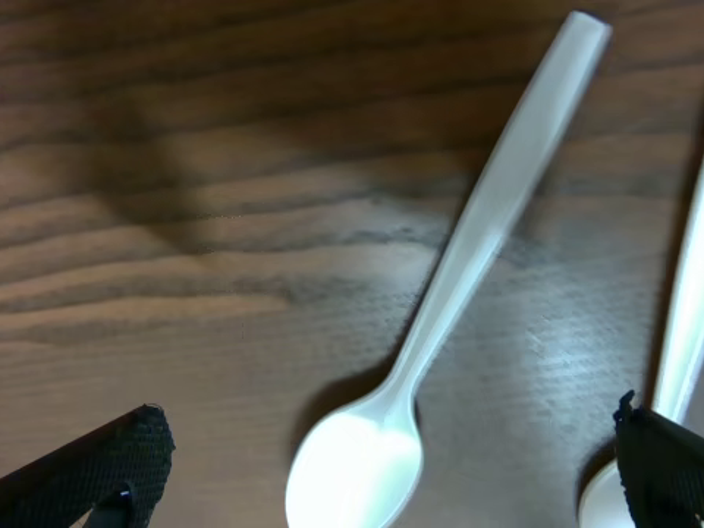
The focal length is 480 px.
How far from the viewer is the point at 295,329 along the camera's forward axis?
13.8cm

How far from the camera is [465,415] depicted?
0.145 metres

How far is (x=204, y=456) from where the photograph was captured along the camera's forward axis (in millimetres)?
166

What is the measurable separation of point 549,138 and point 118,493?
0.364 ft

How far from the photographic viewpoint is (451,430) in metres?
0.148

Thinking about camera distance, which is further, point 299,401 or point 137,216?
point 299,401

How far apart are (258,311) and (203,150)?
4.6 centimetres

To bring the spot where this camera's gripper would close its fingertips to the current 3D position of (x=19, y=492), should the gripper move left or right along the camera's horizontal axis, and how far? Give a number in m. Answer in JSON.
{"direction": "left", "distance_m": 0.049}

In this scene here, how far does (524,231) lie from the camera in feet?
0.382

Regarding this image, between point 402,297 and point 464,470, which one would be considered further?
point 464,470

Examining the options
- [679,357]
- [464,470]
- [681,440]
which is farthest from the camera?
[464,470]

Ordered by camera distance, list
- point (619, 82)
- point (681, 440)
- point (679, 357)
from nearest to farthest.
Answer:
point (681, 440)
point (619, 82)
point (679, 357)

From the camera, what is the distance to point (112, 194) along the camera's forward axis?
0.412 feet

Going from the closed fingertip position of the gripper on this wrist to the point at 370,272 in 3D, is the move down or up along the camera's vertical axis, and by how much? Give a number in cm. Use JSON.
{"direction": "up", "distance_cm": 3.2}

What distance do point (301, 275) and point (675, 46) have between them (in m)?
0.101

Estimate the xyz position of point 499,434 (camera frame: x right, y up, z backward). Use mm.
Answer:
(47, -54, -147)

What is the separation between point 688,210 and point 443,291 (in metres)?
0.063

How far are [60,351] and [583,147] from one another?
0.520ft

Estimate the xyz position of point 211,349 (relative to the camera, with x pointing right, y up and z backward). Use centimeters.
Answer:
(-4.1, -2.5, -14.4)

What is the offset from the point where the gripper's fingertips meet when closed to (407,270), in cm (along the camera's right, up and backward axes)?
(0.8, 3.2, -3.0)

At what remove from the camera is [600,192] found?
0.110 meters

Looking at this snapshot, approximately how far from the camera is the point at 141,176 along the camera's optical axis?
0.122 metres

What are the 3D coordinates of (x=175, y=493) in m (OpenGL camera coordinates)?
(-0.064, -0.083, -0.176)

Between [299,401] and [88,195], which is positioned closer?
[88,195]

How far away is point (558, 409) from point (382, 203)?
8.4cm

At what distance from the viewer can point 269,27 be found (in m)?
0.103

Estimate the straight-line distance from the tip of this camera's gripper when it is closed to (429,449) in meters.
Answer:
0.066
